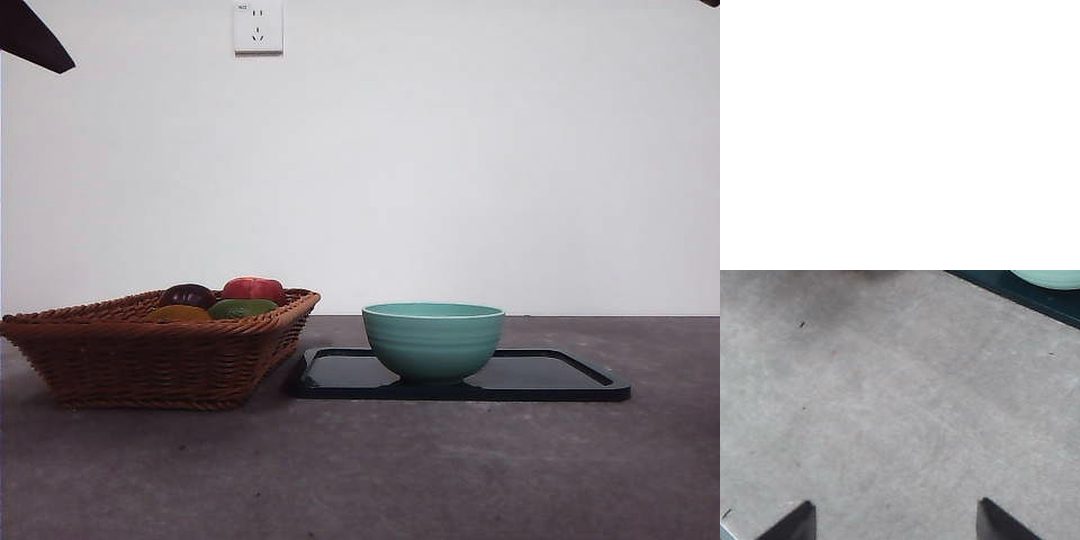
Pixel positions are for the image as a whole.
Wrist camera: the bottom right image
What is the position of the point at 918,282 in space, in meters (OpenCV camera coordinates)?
(0.014, -0.097, 0.401)

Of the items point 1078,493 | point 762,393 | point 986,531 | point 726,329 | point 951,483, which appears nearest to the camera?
point 986,531

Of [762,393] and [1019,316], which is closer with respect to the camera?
[1019,316]

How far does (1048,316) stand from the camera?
0.356 meters

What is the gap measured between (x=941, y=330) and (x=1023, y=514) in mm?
145

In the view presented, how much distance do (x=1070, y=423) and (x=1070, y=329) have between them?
7.0 centimetres

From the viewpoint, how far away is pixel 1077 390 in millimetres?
327

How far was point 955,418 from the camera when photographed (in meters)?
0.341

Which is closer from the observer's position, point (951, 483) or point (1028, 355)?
point (951, 483)

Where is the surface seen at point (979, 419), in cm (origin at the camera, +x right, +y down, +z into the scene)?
(5.2, 0.9, 33.6)

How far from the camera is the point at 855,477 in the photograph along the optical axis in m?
0.342

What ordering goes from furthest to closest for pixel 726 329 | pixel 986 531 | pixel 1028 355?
1. pixel 726 329
2. pixel 1028 355
3. pixel 986 531

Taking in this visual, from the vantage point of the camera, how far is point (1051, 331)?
35.1 centimetres

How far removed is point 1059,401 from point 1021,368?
0.113 ft

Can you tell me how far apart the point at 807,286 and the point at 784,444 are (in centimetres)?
14.3

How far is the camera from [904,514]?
32.3 cm

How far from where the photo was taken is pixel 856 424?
35.9cm

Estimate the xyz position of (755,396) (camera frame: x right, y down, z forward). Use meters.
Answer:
(-0.112, -0.007, 0.397)

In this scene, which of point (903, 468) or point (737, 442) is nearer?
point (903, 468)

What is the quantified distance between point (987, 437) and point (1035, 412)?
1.35 inches

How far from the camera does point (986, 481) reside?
318 mm

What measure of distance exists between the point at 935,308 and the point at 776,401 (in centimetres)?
14.0

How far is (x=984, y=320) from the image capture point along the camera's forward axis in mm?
369
